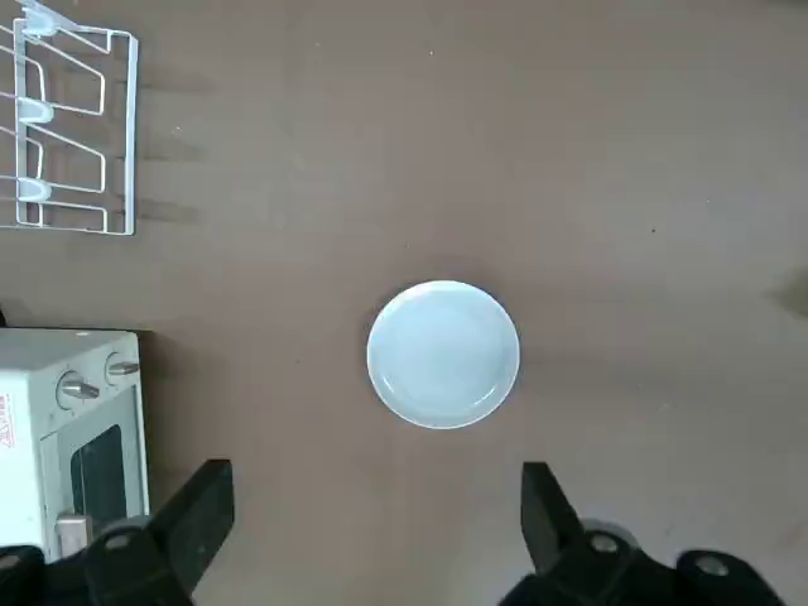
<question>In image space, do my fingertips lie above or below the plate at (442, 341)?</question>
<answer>Below.</answer>
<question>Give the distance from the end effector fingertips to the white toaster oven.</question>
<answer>439 millimetres.</answer>
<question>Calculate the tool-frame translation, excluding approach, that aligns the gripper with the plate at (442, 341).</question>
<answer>Right: 45 millimetres, then down: 44 millimetres.</answer>
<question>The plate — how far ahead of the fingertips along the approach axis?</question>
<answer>443 millimetres.</answer>
